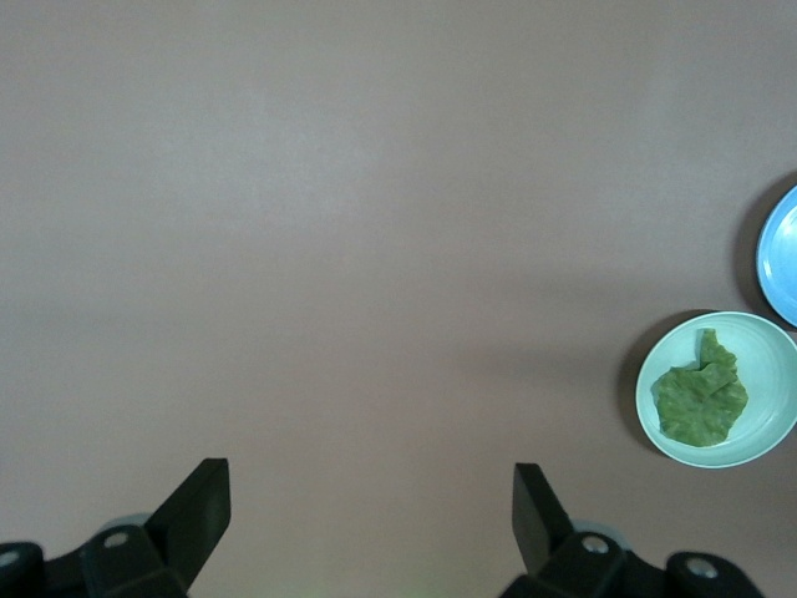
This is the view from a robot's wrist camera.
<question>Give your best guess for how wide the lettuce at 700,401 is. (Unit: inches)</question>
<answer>4.9 in</answer>
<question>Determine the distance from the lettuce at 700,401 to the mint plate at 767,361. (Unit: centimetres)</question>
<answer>9.2 cm</answer>
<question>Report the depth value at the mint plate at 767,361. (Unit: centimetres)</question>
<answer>58.2 cm</answer>
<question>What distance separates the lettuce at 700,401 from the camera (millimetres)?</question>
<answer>592 mm</answer>
